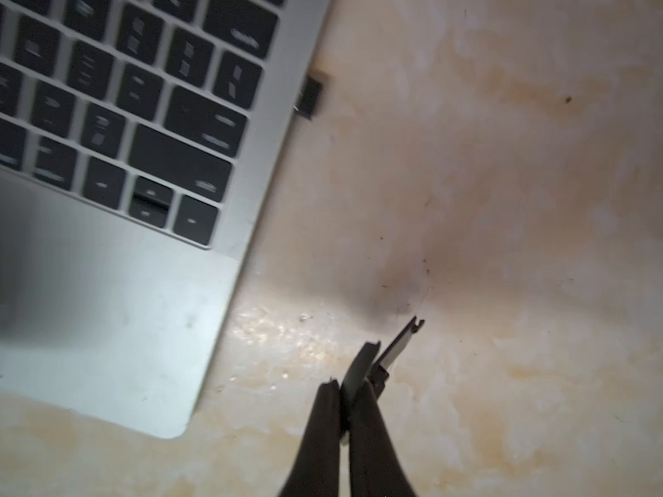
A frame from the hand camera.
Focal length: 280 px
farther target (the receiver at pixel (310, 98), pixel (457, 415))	pixel (457, 415)
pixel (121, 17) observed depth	10.6 centimetres
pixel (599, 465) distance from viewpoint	16.5 centimetres
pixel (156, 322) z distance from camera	13.0 centimetres
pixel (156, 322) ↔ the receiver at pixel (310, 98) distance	11.3 centimetres
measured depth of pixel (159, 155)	11.6 centimetres
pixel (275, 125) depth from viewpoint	11.4 centimetres
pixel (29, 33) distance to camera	10.7 centimetres
